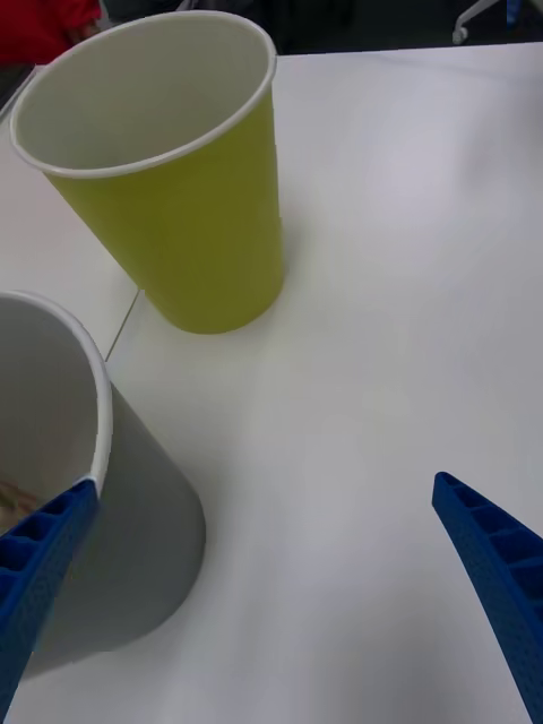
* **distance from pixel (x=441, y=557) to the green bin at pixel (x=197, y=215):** 0.322 metres
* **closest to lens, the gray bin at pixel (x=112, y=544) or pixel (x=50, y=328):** The gray bin at pixel (x=112, y=544)
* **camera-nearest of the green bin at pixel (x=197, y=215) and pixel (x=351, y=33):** The green bin at pixel (x=197, y=215)
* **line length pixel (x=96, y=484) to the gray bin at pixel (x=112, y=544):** 0.057 metres
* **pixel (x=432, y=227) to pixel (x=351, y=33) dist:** 2.210 metres
